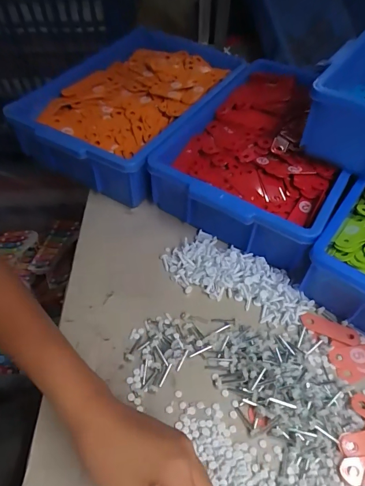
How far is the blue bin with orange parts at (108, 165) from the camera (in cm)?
60.1
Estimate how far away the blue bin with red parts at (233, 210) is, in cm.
55.5
